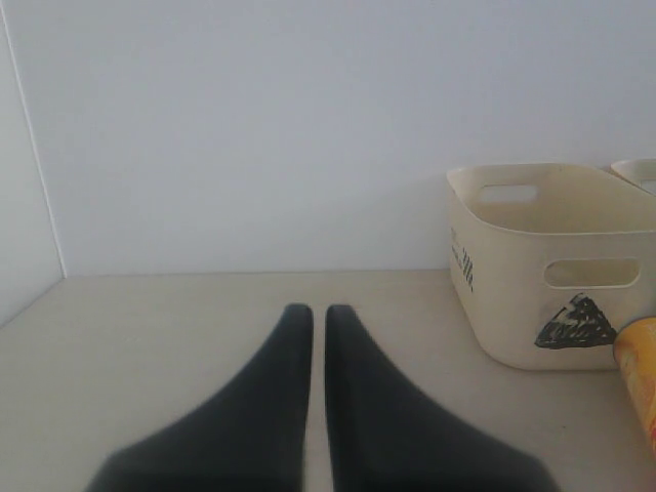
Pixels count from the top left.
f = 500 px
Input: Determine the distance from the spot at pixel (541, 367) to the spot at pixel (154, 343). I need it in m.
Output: 0.302 m
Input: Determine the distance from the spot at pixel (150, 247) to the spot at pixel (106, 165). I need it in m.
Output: 0.097 m
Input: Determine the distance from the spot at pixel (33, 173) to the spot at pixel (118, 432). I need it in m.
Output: 0.311 m
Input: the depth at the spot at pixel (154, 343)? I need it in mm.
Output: 423 mm
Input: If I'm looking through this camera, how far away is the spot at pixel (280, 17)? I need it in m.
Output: 0.456 m
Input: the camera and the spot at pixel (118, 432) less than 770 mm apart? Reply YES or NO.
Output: YES
